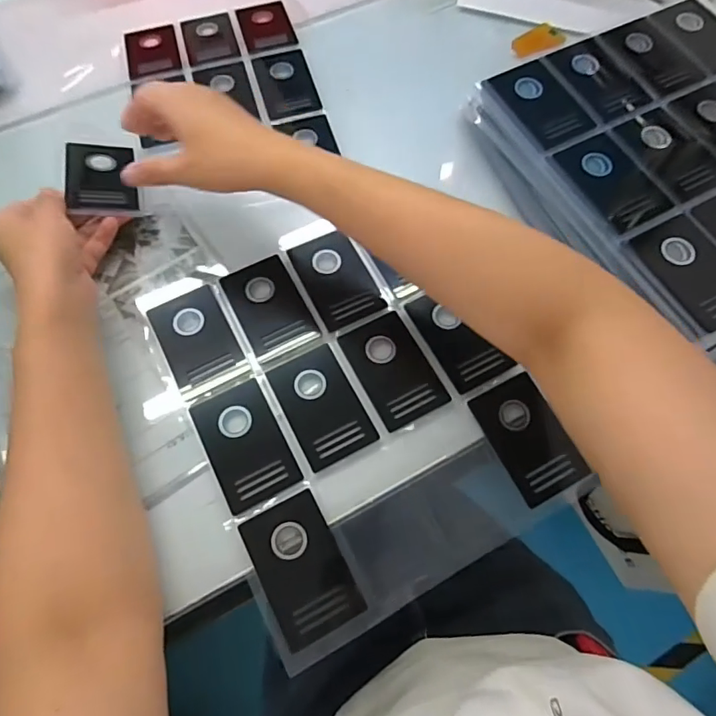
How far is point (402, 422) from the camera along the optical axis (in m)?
0.38

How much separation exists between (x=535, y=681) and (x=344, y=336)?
265 millimetres

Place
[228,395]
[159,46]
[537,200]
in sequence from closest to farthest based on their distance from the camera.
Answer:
[228,395] < [537,200] < [159,46]

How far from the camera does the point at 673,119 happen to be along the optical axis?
1.431ft

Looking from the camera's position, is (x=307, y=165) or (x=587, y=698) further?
(x=307, y=165)

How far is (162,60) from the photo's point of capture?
1.753ft

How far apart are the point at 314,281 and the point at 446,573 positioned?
0.26 meters

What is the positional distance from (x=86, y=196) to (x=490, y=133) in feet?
1.20

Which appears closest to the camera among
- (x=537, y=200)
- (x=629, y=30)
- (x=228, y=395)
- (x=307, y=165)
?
(x=307, y=165)

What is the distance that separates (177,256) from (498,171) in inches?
12.11

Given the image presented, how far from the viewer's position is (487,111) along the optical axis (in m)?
0.44

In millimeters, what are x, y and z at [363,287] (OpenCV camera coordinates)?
(5, -61, 429)

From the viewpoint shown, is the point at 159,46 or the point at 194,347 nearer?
the point at 194,347

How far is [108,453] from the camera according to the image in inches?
13.24

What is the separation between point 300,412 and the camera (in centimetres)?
38.4

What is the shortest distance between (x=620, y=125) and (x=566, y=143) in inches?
2.09

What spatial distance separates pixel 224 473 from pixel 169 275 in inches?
7.46

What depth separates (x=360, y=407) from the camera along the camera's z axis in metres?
0.39

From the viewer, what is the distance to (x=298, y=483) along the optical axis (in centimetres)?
36.3

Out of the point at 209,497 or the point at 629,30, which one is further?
the point at 629,30

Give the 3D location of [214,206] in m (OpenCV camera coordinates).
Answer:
(-0.137, -0.144, 0.467)

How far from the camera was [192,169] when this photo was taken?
347 mm

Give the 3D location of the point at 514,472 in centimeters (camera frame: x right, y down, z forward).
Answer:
(11.7, 8.6, 36.8)
